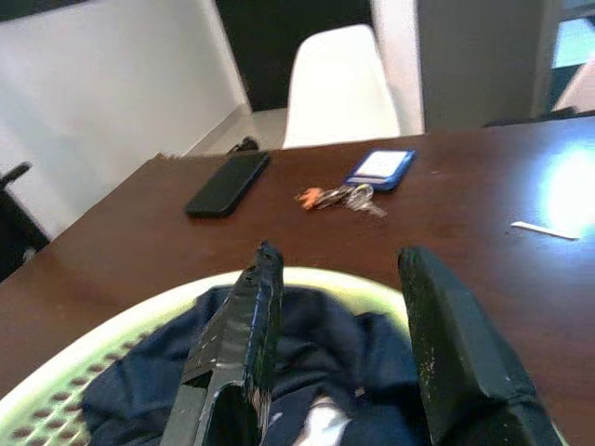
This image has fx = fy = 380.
pixel (294,392) camera range ... 21 cm
pixel (249,341) compared to pixel (304,109), nearer ... pixel (249,341)
depth at pixel (517,386) ... 6 cm
pixel (196,391) range from camera ... 7 cm
farther from viewpoint pixel (256,200) vs pixel (306,106) ... pixel (306,106)
dist pixel (196,391) to pixel (517,386) ... 6 cm
